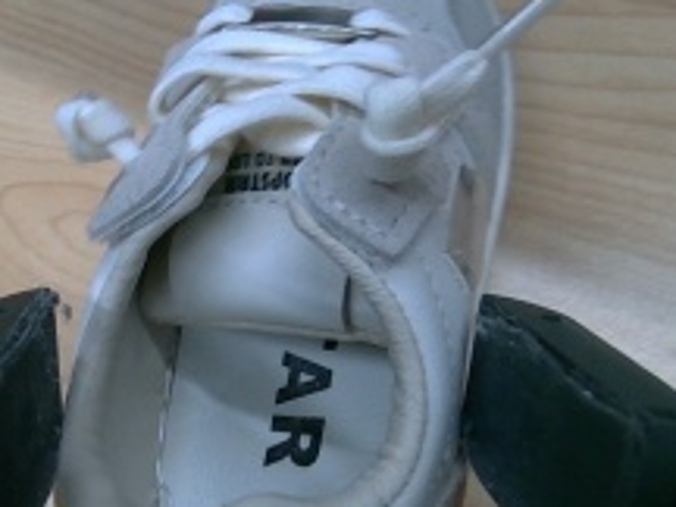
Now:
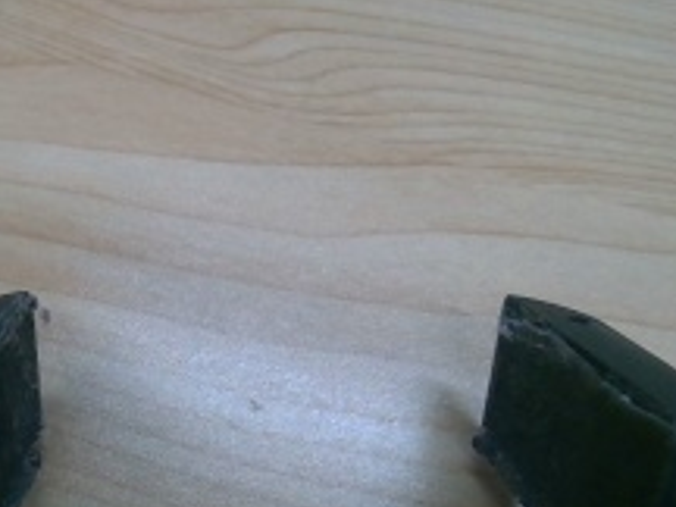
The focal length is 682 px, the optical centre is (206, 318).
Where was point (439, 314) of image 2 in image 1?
out of view
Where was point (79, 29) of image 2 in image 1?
out of view
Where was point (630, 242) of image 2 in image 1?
out of view
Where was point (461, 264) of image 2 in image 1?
out of view
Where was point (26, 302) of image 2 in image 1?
on the gripper
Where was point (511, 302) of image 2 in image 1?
on the gripper
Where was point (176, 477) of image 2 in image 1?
out of view
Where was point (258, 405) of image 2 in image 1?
out of view
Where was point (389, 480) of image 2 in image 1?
out of view
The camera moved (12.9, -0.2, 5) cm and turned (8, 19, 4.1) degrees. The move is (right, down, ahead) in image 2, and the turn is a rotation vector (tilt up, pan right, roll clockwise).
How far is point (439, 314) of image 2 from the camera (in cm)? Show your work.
In image 1: out of view, so can't triangulate
Depth ~ 11.6 cm
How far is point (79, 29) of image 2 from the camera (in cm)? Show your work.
In image 1: out of view, so can't triangulate
Depth ~ 14.8 cm
